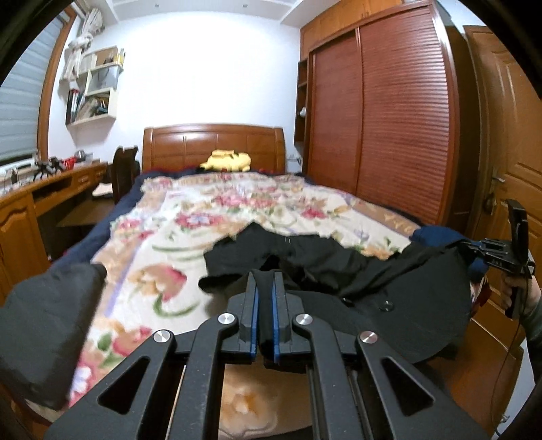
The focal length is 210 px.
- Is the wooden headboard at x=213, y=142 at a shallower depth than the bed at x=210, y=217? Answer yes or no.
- no
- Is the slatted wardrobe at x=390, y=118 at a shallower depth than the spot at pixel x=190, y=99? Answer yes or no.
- yes
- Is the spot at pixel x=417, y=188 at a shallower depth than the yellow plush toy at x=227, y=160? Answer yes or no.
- yes
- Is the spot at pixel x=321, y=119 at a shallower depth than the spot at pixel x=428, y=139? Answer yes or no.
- no
